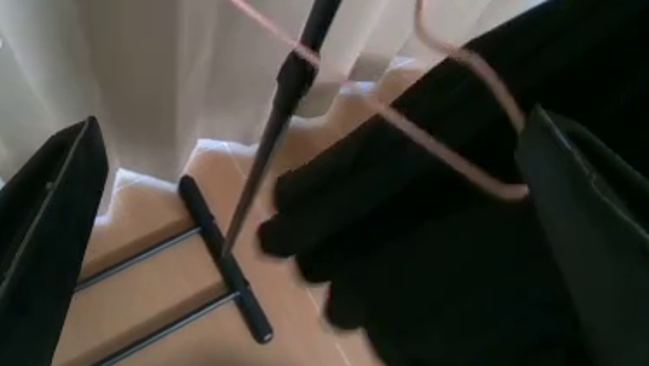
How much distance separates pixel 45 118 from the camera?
27.28 inches

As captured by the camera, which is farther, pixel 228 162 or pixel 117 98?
pixel 228 162

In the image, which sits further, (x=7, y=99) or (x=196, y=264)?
(x=196, y=264)

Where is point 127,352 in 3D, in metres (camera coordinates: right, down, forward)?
(-0.391, 0.338, 1.110)

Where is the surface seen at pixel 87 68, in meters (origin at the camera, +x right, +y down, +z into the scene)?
(-0.333, -0.161, 0.767)

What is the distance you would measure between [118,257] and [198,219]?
0.611 ft

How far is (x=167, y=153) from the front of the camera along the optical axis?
109.5cm

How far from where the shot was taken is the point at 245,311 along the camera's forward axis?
3.883 feet

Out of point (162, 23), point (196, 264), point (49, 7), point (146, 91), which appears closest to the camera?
point (49, 7)

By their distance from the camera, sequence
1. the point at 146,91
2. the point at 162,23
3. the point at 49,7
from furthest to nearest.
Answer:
the point at 146,91 → the point at 162,23 → the point at 49,7

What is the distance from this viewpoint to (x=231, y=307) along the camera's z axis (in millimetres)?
1202

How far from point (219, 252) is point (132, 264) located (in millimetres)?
185

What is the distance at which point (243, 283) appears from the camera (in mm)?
1197

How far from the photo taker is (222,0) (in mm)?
817

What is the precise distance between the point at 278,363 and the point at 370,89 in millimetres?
713

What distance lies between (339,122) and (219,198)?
36.4cm

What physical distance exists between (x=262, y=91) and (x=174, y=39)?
14.21 inches

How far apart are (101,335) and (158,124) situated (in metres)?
0.467

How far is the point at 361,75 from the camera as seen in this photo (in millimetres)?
1380

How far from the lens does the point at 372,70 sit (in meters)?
1.371

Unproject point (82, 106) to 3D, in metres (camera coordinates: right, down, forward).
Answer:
(-0.356, -0.112, 0.804)

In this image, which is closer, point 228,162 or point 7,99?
point 7,99

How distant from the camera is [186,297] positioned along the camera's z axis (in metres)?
1.186
